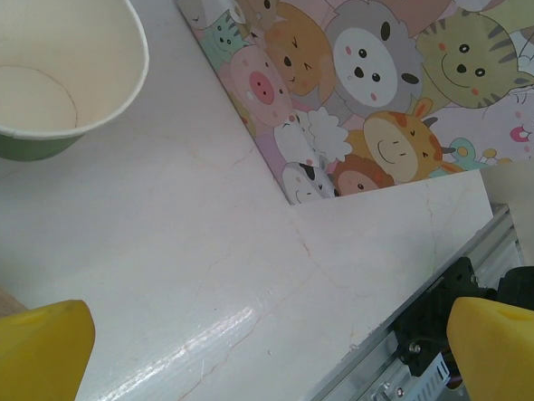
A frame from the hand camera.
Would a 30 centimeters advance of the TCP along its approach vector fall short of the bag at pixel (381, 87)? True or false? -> False.
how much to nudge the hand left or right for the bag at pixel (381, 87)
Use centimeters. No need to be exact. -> Around 7 centimeters right.
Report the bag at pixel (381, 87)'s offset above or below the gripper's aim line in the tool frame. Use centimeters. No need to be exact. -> 3 centimeters up in the tool frame.
